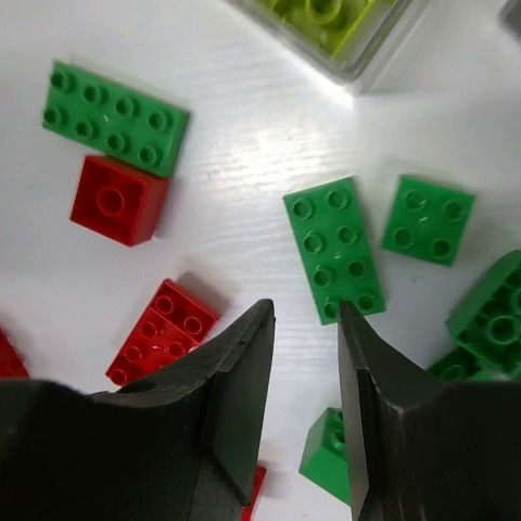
Q1. How much lateral travel brings the tool tip in line with the small green brick at pixel (92, 111)?
1: 9.8 cm to the right 2: 9.8 cm to the left
A1. 2

Q2. how far sideways is the dark green two-by-four brick at pixel (325, 214) from the tool tip
In cm, please.
A2. 0.7 cm to the right.

Q3. Quick one: depth of the dark green two-by-four brick at pixel (325, 214)?
1: 35.0 cm 2: 18.9 cm 3: 64.7 cm 4: 10.2 cm
A3. 2

